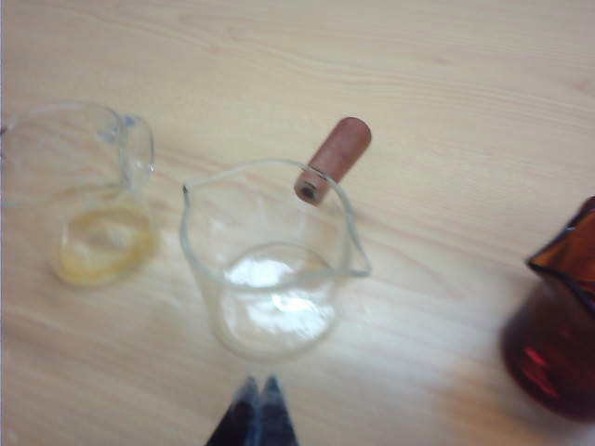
<question>Is the measuring cup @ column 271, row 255 too wide to be grasped by fingers that can open only to 3.9 centimetres?</question>
<answer>yep</answer>
<question>If the robot picked up the measuring cup and carried it over to the reddish-brown stub handle, would it move up or down in the image?</question>
<answer>up</answer>
